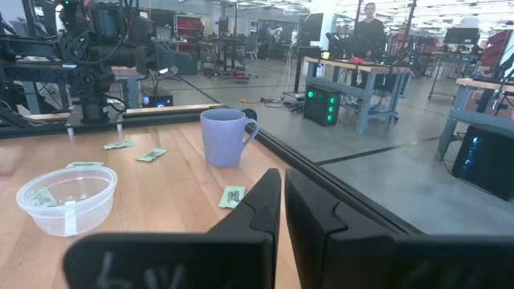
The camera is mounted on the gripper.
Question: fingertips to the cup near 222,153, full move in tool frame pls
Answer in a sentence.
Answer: You'd move 80 mm to the left, 140 mm down and 375 mm forward.

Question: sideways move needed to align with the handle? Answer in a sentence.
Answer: I'd say 24 mm to the left.

